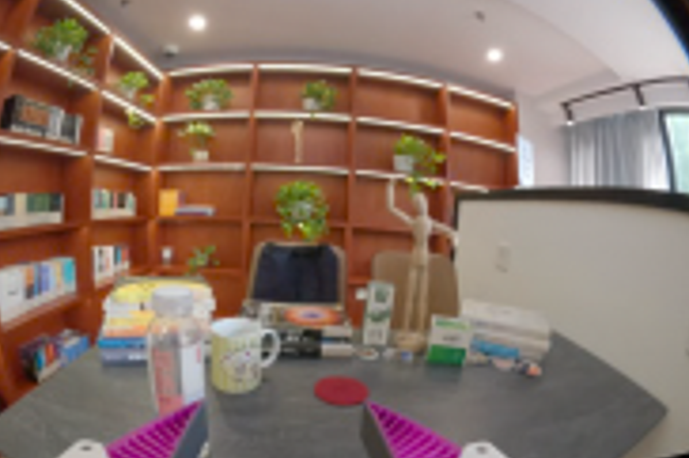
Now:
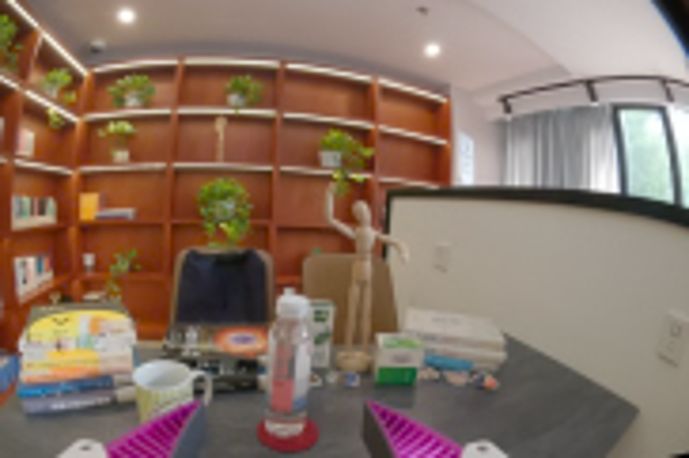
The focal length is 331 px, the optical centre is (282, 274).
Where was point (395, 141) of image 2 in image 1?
[466, 147]
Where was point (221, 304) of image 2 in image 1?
[294, 293]
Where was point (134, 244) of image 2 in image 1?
[213, 240]
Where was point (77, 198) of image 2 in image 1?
[157, 194]
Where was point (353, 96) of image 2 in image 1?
[424, 102]
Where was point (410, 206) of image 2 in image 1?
[476, 208]
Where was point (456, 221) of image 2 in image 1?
[516, 222]
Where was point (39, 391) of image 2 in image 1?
[119, 343]
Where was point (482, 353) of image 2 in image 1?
[528, 342]
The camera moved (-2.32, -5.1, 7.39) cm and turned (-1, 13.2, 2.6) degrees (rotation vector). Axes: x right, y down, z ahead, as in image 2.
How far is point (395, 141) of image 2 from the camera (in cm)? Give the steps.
Match in image 1: (466, 147)
Lens distortion: too large to triangulate
Estimated depth ≈ 267.3 cm
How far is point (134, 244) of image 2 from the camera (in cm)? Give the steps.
Match in image 1: (213, 240)
Lens distortion: too large to triangulate
Estimated depth ≈ 256.4 cm
